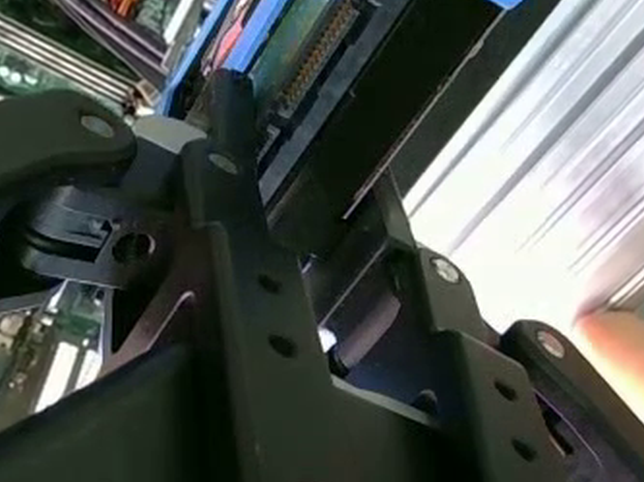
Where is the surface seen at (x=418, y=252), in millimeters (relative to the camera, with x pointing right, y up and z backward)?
(16, -2, -129)

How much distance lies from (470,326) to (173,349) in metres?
0.049

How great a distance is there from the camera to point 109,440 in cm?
7.1

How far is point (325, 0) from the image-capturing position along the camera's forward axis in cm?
12.8

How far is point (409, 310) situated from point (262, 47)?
6.2 cm

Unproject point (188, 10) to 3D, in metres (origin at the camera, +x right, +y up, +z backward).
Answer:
(-0.048, 0.083, -0.268)

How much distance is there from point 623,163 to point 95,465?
1.525ft

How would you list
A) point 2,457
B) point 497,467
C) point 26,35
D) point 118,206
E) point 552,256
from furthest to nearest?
1. point 552,256
2. point 26,35
3. point 118,206
4. point 497,467
5. point 2,457

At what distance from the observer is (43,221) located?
10.2 centimetres

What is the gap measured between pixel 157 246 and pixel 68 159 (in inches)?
0.82

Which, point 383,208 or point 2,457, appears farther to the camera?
point 383,208

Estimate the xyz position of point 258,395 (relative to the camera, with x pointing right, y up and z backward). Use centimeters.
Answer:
(-0.6, -1.5, -7.5)

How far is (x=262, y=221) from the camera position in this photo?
0.104 m

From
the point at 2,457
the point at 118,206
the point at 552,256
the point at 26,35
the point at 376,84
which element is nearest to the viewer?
the point at 2,457

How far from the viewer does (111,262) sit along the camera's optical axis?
11.0 cm

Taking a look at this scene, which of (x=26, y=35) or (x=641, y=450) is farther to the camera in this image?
(x=26, y=35)

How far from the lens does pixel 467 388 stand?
9.5 centimetres

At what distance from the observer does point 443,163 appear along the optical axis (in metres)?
0.478

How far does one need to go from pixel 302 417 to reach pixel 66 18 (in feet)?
1.138

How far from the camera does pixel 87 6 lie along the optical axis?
33.0 centimetres

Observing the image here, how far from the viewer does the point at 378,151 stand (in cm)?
13.2

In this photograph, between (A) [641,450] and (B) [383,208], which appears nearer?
(A) [641,450]

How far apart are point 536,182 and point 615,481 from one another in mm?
399
